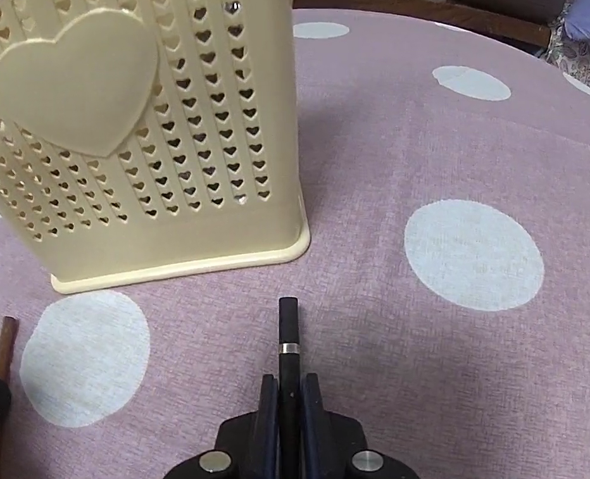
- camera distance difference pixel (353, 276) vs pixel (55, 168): 0.042 metres
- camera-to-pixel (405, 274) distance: 0.161 metres
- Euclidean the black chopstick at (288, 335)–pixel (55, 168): 0.106 metres
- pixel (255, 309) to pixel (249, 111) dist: 0.078 metres
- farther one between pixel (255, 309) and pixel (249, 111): pixel (255, 309)
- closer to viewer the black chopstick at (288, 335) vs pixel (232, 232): the black chopstick at (288, 335)
